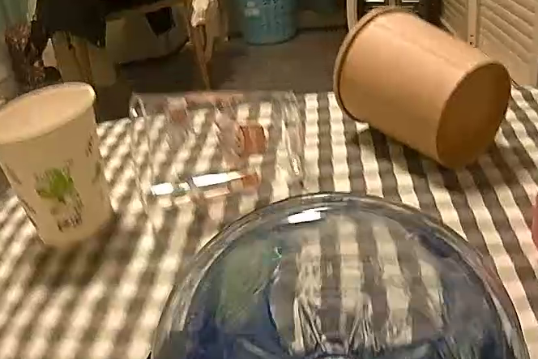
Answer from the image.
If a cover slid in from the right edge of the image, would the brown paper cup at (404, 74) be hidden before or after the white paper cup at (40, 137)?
before

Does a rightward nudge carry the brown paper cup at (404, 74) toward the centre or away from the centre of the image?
away from the centre

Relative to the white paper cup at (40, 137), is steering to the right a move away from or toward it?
away from

